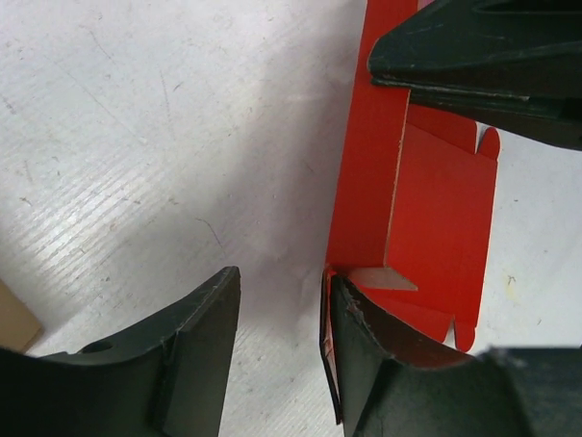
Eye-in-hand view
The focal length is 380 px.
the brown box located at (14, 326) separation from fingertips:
11.8 cm
